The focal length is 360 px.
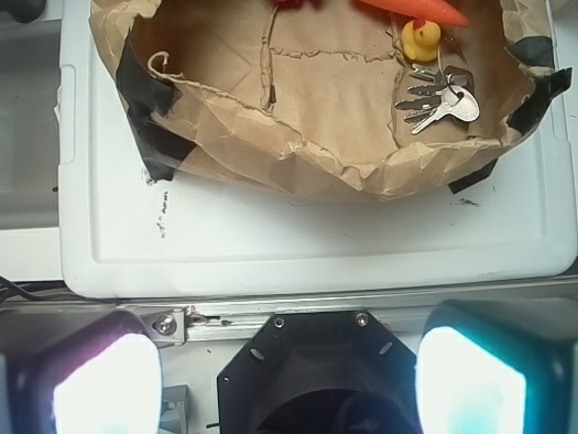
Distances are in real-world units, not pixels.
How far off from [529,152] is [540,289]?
4.46 inches

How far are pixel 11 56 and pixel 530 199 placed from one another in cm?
50.6

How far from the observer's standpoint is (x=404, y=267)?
0.291 m

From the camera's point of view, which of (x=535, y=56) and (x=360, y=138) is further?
(x=360, y=138)

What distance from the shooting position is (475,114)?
0.912 ft

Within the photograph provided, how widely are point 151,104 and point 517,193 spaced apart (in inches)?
11.32

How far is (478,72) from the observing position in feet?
0.907

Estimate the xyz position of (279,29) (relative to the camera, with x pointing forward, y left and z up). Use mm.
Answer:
(288, 8, 153)

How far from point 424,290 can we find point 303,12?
0.804 ft

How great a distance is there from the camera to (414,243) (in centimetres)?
29.2

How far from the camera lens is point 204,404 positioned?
0.283m

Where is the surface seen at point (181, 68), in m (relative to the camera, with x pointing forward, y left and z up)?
(0.284, 0.087, 0.119)

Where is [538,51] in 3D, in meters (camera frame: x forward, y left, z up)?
(0.184, -0.133, 0.087)

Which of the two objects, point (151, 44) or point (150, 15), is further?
point (151, 44)

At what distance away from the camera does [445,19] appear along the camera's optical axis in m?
0.263

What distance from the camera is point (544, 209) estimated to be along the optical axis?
11.72 inches

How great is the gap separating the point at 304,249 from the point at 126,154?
16.3 cm

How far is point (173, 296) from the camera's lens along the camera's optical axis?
11.19 inches

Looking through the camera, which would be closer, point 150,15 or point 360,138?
point 150,15

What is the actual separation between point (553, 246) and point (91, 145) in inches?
15.34

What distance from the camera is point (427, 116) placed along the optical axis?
283 mm
